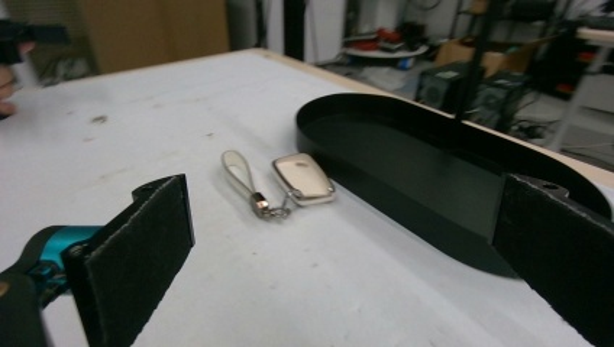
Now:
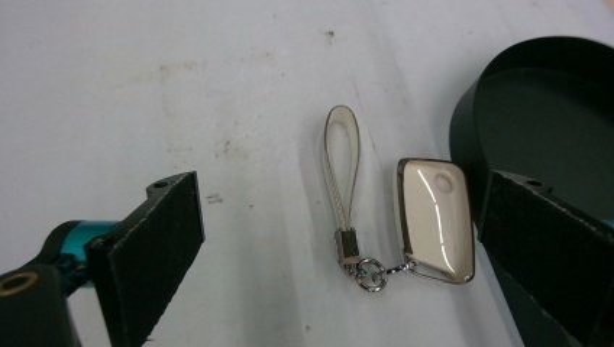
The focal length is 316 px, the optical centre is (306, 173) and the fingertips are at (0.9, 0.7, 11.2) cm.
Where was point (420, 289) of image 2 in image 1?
[314, 212]
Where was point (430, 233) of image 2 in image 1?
[303, 183]
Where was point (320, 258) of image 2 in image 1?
[247, 221]
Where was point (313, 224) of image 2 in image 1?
[236, 209]
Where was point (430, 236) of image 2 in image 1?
[304, 184]
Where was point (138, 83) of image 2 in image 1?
[87, 187]
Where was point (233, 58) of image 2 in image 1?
[152, 159]
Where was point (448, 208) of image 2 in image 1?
[309, 173]
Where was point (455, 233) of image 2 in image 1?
[317, 180]
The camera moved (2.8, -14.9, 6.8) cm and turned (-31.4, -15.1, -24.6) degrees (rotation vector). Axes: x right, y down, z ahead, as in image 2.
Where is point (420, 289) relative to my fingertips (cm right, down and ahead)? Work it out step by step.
Same point in image 1: (314, 212)
Lens distortion: small
With the camera's turn undone = (314, 212) rotated by (31.4, 15.1, 24.6) degrees = (425, 53)
Parallax in y = 53 - 289 = -236 px
Pixels from centre = 53 - 173 = -120 px
Depth = (focal length * move down - pixels from centre * move ahead) / parallax = (316 * (-14.9) - (-120) * 6.8) / (-236) = (-4708.4 - (-816)) / (-236) = -3892.4 / (-236) = 16.5 cm
Right of the camera ≈ 6.0 cm
Down from the camera ≈ 6.2 cm
Offset = (right, down, depth) - fingertips = (6.0, 6.2, 16.5) - (0.9, 0.7, 11.2) = (5.1, 5.5, 5.3) cm
If I closed now, would that point be between the fingertips? no
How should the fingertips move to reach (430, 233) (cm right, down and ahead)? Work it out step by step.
Same point in image 1: (303, 183)
Lens distortion: small
With the camera's turn undone = (303, 183) rotated by (31.4, 15.1, 24.6) degrees = (431, 14)
Parallax in y = 14 - 233 = -219 px
Pixels from centre = 14 - 173 = -159 px
Depth = (focal length * move down - pixels from centre * move ahead) / parallax = (316 * (-14.9) - (-159) * 6.8) / (-219) = (-4708.4 - (-1081.2)) / (-219) = -3627.2 / (-219) = 16.6 cm
Right of the camera = (x - centre x) * depth / focal length = (430 - 306) * 16.6 / 316 = 6.5 cm
Down from the camera = (y - centre y) * depth / focal length = (233 - 173) * 16.6 / 316 = 3.2 cm
Offset = (right, down, depth) - fingertips = (6.5, 3.2, 16.6) - (0.9, 0.7, 11.2) = (5.6, 2.5, 5.4) cm
If I closed now, would that point be between the fingertips? no
